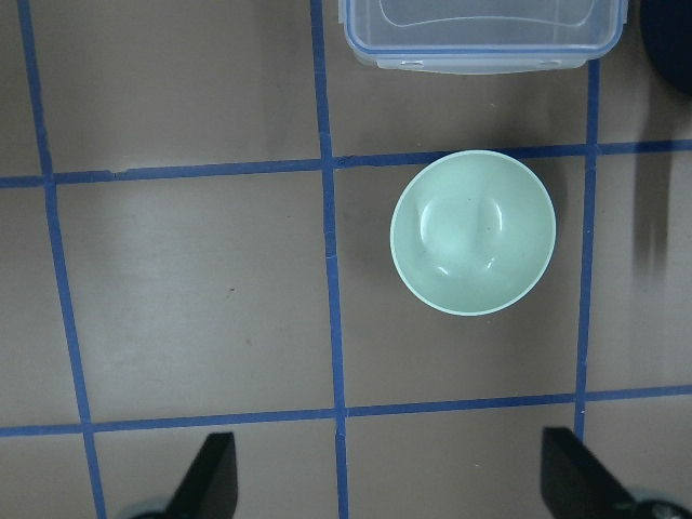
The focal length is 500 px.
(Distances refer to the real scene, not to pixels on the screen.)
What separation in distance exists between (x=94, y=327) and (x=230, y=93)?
0.819 ft

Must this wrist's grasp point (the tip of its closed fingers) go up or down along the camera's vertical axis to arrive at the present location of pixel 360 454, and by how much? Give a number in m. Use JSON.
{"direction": "down", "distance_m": 0.139}

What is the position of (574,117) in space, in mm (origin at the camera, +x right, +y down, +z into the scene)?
(198, -124, 445)

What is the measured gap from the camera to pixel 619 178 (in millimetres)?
457

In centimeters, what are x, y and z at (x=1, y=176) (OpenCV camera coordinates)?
(-30.9, -7.0, 43.7)

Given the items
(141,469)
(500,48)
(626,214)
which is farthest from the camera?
(141,469)

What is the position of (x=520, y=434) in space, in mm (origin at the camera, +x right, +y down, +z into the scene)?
(169, 179, 501)

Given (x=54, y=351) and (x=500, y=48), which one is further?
(x=54, y=351)

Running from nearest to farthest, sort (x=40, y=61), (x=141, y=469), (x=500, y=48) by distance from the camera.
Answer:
(x=500, y=48) → (x=40, y=61) → (x=141, y=469)

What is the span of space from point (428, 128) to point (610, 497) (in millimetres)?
373

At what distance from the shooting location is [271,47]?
426 mm

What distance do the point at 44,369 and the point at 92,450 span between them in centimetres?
9.3

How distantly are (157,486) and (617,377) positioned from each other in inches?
18.55

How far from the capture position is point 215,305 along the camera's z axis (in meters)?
0.466

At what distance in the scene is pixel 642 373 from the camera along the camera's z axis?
0.494m

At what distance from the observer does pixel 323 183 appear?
0.449 m

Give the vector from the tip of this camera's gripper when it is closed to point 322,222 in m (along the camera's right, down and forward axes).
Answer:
(-0.038, -0.091, 0.296)

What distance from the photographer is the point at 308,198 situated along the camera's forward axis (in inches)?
17.76

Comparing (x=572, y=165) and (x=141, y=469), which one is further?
(x=141, y=469)

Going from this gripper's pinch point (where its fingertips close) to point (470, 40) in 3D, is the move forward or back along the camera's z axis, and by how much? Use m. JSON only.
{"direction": "forward", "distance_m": 0.200}

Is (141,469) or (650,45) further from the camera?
(141,469)

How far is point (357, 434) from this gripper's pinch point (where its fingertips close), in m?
0.355

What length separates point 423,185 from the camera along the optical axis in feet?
1.431

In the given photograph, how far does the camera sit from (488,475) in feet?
1.668

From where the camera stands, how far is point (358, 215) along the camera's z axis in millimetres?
456

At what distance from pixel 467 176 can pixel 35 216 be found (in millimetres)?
386

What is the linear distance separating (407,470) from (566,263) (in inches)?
10.17
